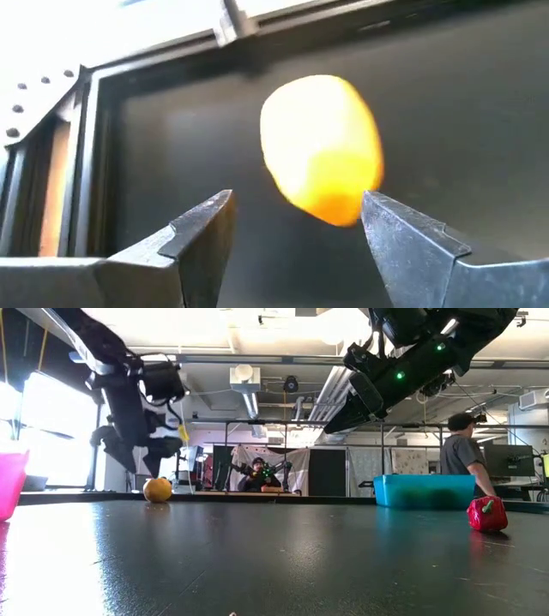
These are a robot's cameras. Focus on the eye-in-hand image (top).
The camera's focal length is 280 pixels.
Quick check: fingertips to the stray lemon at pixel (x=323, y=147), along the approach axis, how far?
The stray lemon at pixel (x=323, y=147): 1.1 cm.
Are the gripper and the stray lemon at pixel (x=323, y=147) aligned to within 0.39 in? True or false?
False.
